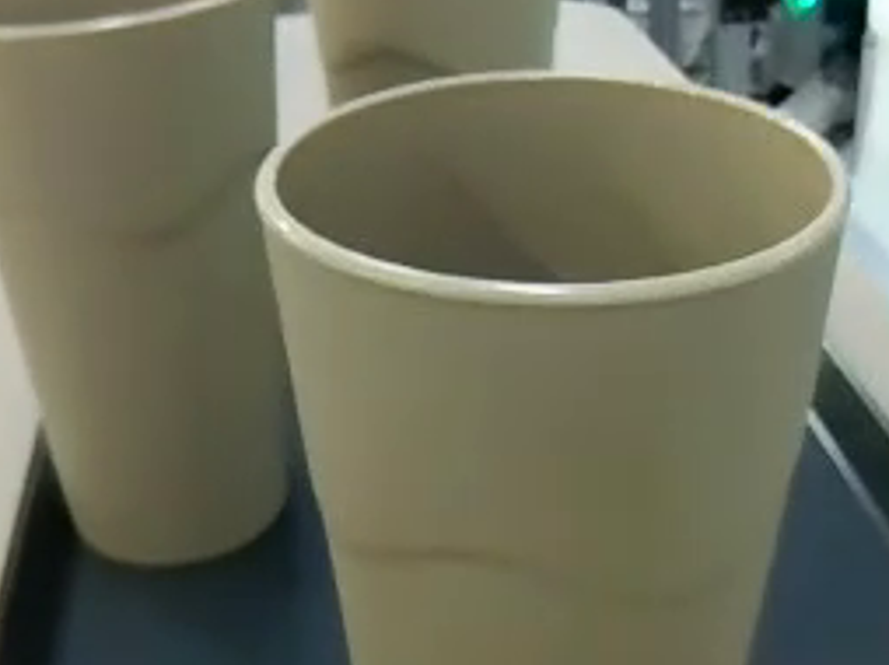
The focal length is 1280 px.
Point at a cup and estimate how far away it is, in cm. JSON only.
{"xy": [519, 292], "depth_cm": 14.8}
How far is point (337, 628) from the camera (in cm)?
33.1
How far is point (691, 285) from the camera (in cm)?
14.8
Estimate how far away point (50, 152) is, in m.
0.28
